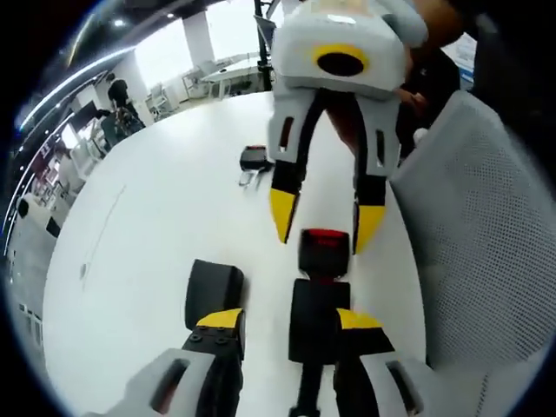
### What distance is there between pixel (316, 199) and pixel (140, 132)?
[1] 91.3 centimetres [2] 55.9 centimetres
1

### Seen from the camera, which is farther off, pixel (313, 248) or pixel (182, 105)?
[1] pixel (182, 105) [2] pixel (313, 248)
1

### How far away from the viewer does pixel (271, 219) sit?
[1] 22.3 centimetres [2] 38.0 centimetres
1

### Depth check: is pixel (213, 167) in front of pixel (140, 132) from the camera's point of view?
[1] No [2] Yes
2

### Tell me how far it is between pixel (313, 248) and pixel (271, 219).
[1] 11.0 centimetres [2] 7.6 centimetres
2

